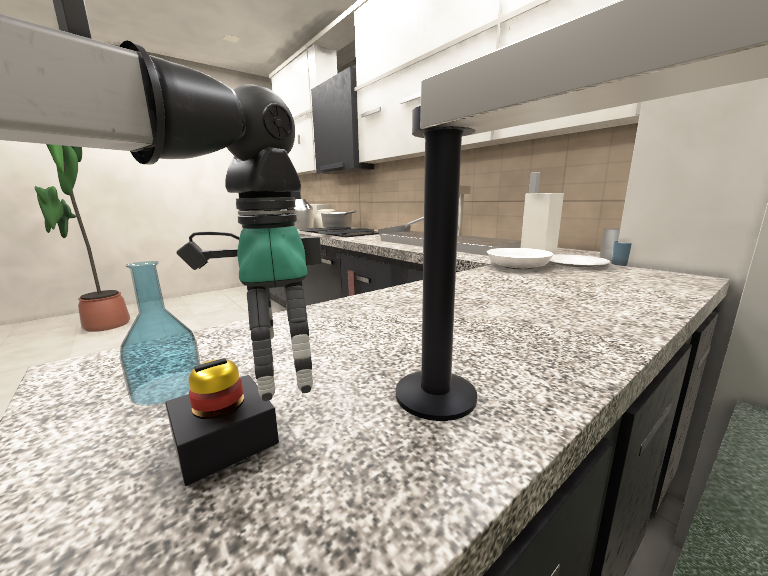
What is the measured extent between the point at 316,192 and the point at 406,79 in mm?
1972

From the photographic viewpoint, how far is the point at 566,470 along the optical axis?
0.405 m

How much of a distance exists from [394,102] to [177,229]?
3.362 m

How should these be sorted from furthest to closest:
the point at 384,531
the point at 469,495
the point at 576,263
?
1. the point at 576,263
2. the point at 469,495
3. the point at 384,531

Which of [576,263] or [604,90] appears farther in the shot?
[576,263]

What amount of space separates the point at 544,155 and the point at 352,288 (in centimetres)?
148.9

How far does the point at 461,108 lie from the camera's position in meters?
0.327

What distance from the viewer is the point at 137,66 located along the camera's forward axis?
22.6 cm

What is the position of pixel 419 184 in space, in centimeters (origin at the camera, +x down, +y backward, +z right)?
(-84.0, -267.0, 28.8)

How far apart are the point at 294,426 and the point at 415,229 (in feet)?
8.178

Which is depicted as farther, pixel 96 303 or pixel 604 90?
pixel 96 303

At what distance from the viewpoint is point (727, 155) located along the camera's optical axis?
43.14 inches

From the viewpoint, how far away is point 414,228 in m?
2.803

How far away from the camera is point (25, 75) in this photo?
0.188 m

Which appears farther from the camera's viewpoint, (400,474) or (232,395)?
(232,395)

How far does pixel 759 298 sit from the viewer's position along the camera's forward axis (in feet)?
3.040

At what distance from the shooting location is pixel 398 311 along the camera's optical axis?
2.824 ft

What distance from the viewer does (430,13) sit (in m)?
2.108

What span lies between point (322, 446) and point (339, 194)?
3.491m

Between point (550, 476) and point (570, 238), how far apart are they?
5.807 ft

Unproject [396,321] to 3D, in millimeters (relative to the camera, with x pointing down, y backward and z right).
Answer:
(80, -790, 30)

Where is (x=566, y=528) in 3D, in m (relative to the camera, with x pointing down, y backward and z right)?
(0.353, -0.482, 0.268)

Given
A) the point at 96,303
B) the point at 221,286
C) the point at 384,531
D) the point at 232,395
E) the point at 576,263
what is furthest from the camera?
the point at 221,286
